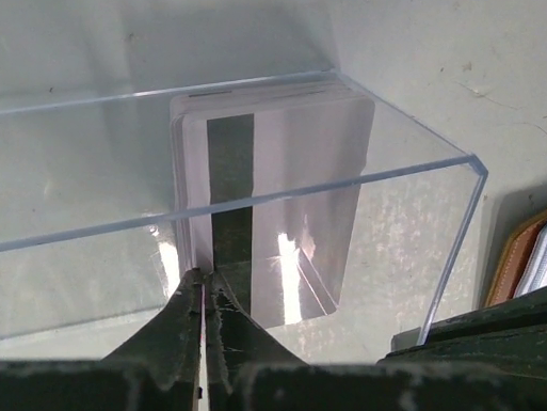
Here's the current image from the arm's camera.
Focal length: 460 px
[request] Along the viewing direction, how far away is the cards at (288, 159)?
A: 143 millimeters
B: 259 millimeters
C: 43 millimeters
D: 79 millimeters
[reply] A
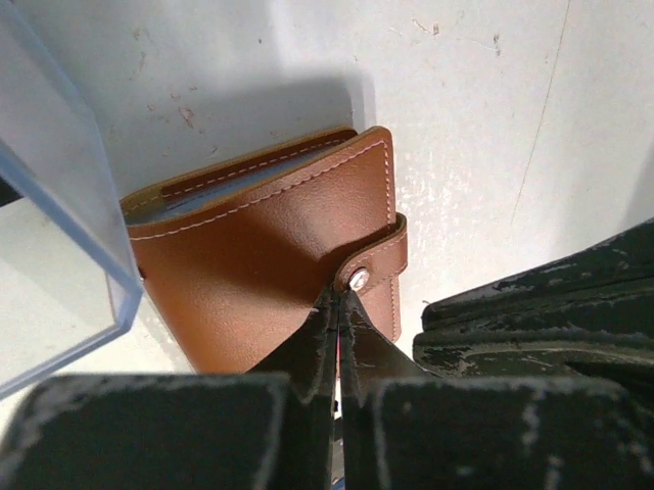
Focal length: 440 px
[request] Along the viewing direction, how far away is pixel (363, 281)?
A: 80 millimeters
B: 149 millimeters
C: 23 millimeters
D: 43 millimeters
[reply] B
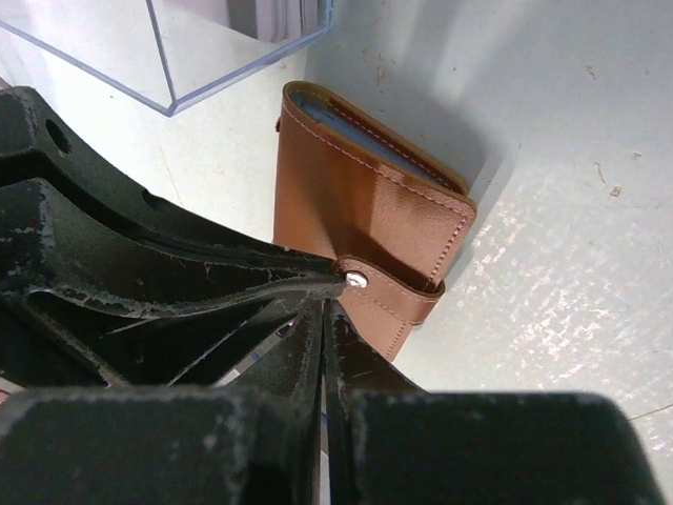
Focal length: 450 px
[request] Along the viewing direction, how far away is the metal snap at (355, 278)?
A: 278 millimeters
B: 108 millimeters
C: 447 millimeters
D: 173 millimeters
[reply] D
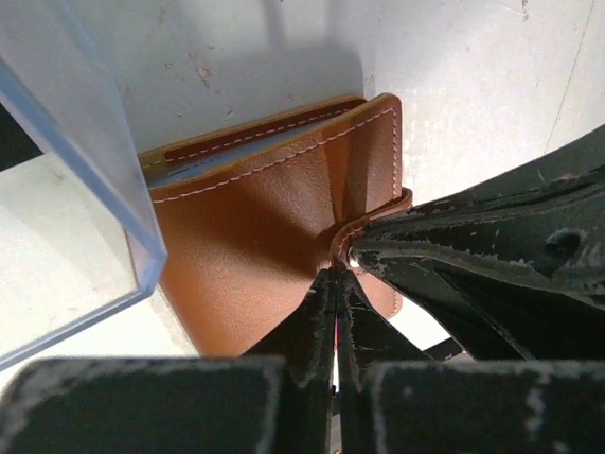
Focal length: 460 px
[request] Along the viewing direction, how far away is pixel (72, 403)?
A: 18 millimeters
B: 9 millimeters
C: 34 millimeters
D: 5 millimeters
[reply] C
